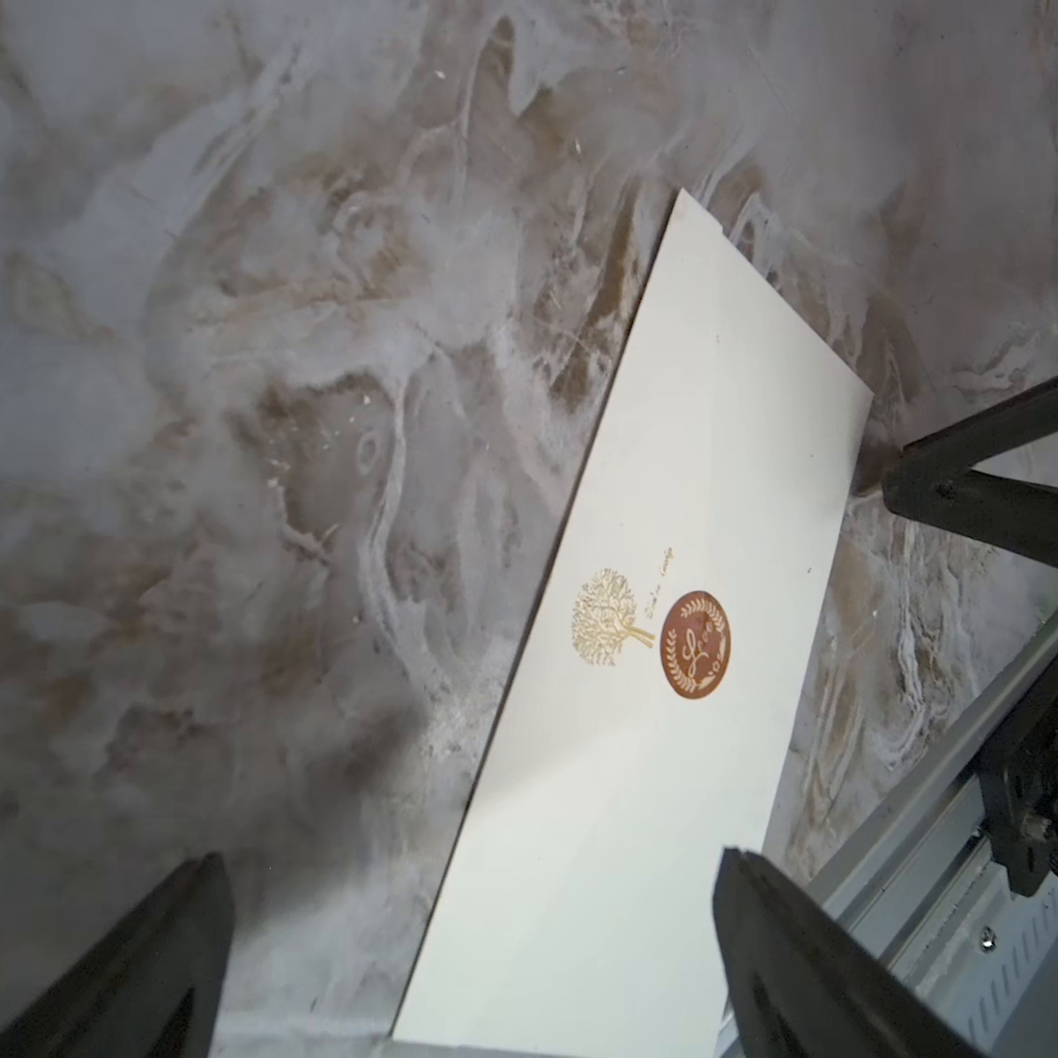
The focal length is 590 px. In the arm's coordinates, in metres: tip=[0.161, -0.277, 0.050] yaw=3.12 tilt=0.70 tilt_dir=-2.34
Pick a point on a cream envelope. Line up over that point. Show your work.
Cream envelope: at (634, 762)
Going straight down, the gripper lands at: (380, 799)
Error right in the image: about 0.074 m
Error up in the image: about -0.003 m
Image right, in the arm's axes = (cos(yaw), sin(yaw)) = (cos(3.12), sin(3.12)) = (-1.000, 0.022)
Image up, in the arm's axes = (-sin(yaw), cos(yaw)) = (-0.022, -1.000)
Move = error right * image right + error up * image up = 0.074 * (-1.000, 0.022) + (-0.003) * (-0.022, -1.000) = (-0.074, 0.005) m
Goal = tip + move = (0.161, -0.277) + (-0.074, 0.005) = (0.087, -0.272) m
Distance to move = sqrt((-0.074)^2 + 0.005^2) = 0.074 m
Lined up to begin with (within 0.02 m)? 0.074 >= 0.02, so no
